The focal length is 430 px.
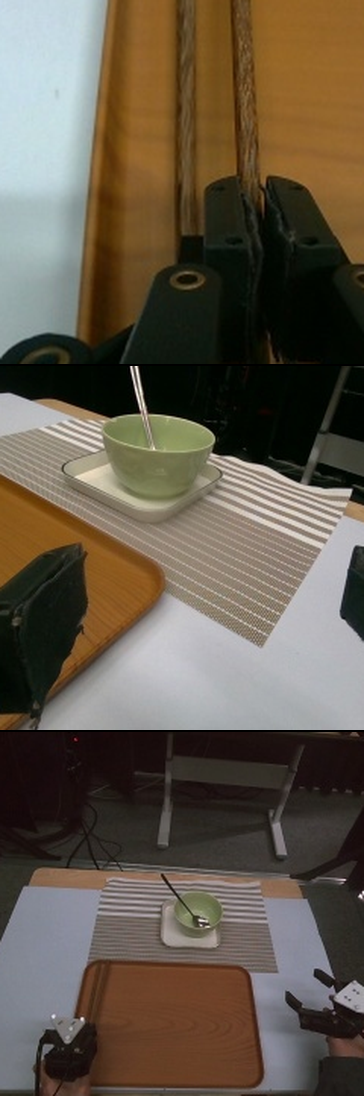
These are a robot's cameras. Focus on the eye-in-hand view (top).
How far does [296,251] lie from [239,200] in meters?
0.02

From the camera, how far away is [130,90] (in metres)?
0.15

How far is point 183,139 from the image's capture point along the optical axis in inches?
5.45

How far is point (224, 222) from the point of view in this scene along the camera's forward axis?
0.284ft

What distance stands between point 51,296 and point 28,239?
0.74 inches

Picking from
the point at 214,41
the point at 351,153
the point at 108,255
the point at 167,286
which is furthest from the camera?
the point at 214,41

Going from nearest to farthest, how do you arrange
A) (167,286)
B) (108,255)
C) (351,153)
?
(167,286) < (108,255) < (351,153)

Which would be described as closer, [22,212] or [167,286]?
[167,286]

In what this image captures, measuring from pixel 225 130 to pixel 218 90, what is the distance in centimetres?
1.7

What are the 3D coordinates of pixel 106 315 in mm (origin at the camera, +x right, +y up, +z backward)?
(-20, -35, -112)

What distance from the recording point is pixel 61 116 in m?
0.15

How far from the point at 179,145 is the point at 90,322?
63 millimetres

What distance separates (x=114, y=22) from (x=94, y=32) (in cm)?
1.7

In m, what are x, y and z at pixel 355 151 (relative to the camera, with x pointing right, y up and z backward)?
(0.060, 0.010, -0.142)

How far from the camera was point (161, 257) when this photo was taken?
0.12m

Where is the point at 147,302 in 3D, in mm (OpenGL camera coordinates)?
(-5, -19, -67)

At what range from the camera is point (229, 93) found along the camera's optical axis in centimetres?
15.2

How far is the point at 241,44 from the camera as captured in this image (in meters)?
0.14

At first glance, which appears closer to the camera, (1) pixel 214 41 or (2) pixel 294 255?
(2) pixel 294 255

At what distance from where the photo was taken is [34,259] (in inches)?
4.82

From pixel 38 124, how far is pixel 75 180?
26mm

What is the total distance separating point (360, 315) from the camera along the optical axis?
61 millimetres
